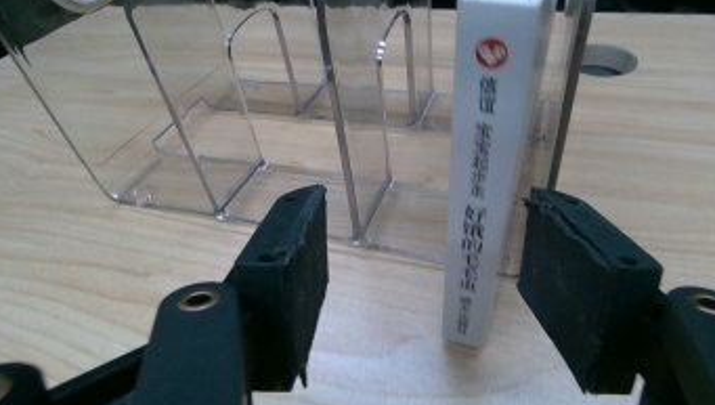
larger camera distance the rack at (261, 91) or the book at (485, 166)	The rack
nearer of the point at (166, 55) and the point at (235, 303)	The point at (235, 303)
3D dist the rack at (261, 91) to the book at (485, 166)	27 cm
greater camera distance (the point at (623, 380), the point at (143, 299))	The point at (143, 299)
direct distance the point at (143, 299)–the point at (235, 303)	17 cm
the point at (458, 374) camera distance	17 cm
